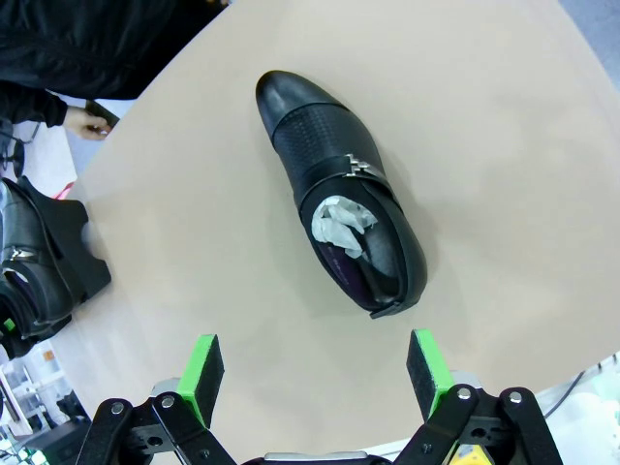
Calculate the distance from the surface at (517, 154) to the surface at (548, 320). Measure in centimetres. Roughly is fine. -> 17 cm
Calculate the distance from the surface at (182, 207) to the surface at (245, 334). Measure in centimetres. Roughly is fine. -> 19 cm
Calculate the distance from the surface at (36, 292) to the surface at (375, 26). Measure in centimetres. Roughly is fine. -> 61 cm
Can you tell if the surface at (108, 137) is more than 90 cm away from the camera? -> No
